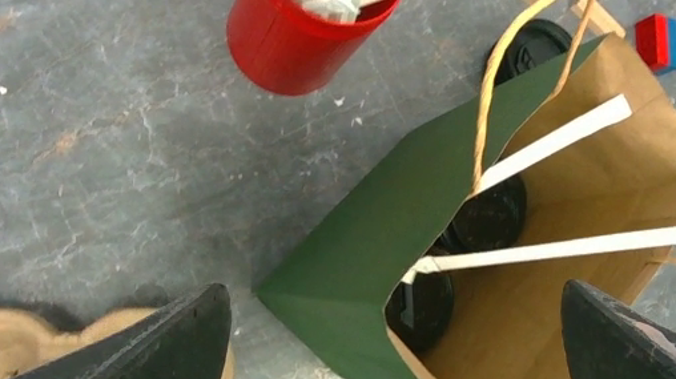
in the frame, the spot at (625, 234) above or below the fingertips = above
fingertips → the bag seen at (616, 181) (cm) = 30.4
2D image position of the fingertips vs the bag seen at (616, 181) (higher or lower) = lower
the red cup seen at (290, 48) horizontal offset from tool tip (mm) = left 77
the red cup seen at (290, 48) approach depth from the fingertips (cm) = 29.0
